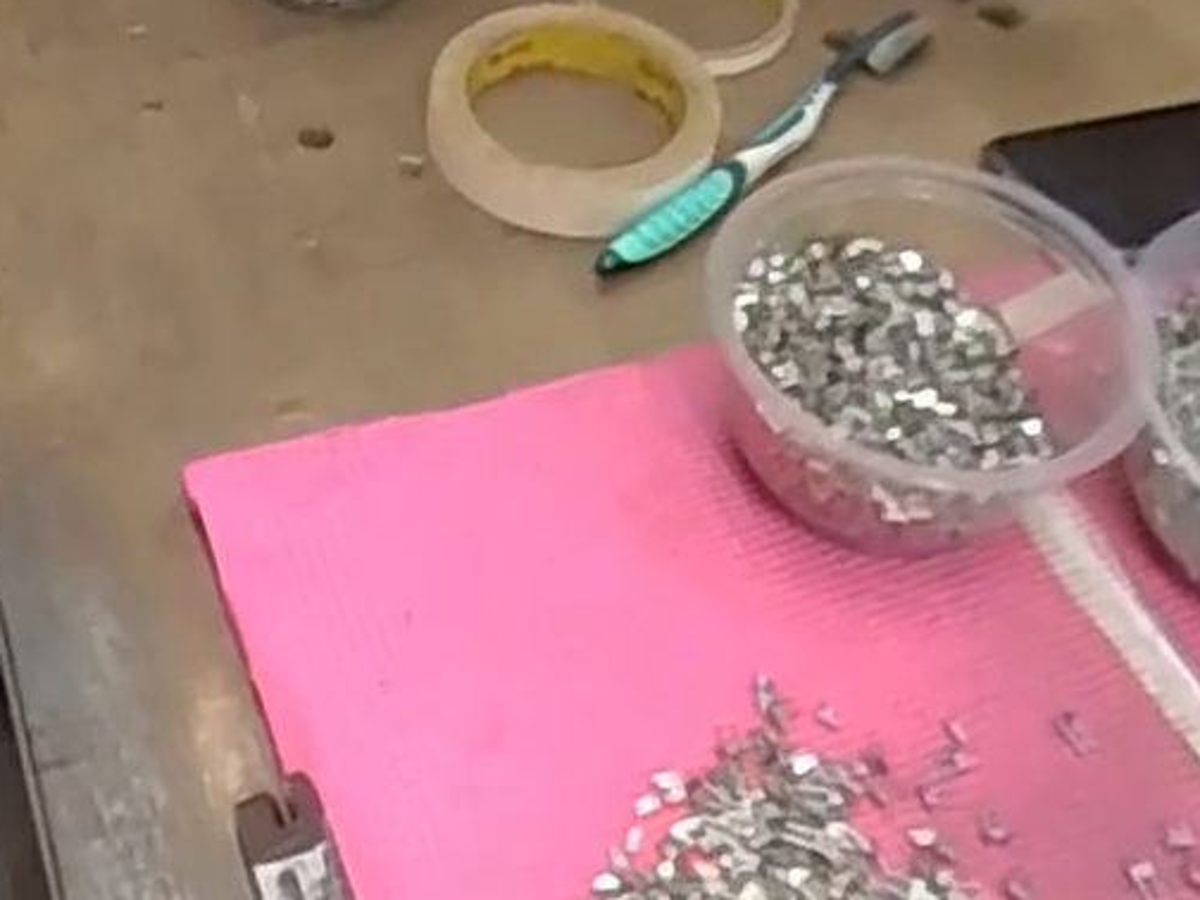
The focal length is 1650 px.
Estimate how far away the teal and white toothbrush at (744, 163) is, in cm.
56.8
